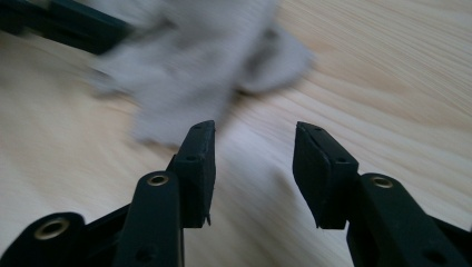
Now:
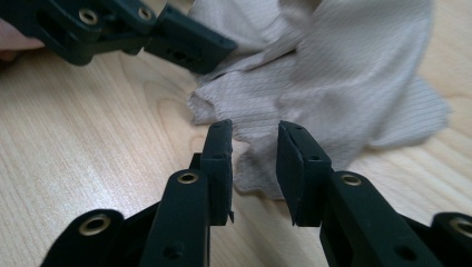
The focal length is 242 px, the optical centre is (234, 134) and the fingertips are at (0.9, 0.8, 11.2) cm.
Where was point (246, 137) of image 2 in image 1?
[141, 99]
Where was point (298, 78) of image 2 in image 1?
[183, 45]
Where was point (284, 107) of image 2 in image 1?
[175, 71]
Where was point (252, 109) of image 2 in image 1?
[148, 78]
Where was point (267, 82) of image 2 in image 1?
[158, 53]
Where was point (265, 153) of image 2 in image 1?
[158, 109]
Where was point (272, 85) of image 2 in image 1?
[162, 54]
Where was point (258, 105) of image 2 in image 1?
[153, 73]
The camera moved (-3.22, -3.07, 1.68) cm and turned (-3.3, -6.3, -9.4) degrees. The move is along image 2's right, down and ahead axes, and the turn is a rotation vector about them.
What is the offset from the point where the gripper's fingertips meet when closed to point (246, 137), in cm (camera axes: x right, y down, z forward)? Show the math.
Same point in image 1: (141, 99)
Lens distortion: small
Without the rotation = (141, 99) rotated by (3.3, 6.3, 9.4) degrees = (177, 74)
Parallax in x = 177 - 246 = -69 px
Pixels from centre = 177 - 234 = -57 px
Depth = (focal length * move right - pixels from centre * move ahead) / parallax = (242 * (-3.22) - (-57) * 1.68) / (-69) = (-779.24 - (-95.76)) / (-69) = -683.48 / (-69) = 9.9 cm
Right of the camera = (x - centre x) * depth / focal length = (246 - 234) * 9.9 / 242 = 0.5 cm
Down from the camera = (y - centre y) * depth / focal length = (137 - 134) * 9.9 / 242 = 0.1 cm
Offset = (right, down, depth) - fingertips = (0.5, 0.1, 9.9) - (0.9, 0.8, 11.2) = (-0.4, -0.7, -1.3) cm
Between the fingers? maybe
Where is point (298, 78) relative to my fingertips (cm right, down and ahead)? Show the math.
Same point in image 1: (183, 45)
Lens distortion: small
Without the rotation = (183, 45) rotated by (3.3, 6.3, 9.4) degrees = (226, 25)
Parallax in x = 226 - 298 = -72 px
Pixels from centre = 226 - 234 = -8 px
Depth = (focal length * move right - pixels from centre * move ahead) / parallax = (242 * (-3.22) - (-8) * 1.68) / (-72) = (-779.24 - (-13.44)) / (-72) = -765.8 / (-72) = 10.6 cm
Right of the camera = (x - centre x) * depth / focal length = (298 - 234) * 10.6 / 242 = 2.8 cm
Down from the camera = (y - centre y) * depth / focal length = (78 - 134) * 10.6 / 242 = -2.5 cm
Offset = (right, down, depth) - fingertips = (2.8, -2.5, 10.6) - (0.9, 0.8, 11.2) = (1.9, -3.3, -0.6) cm
Between the fingers? no
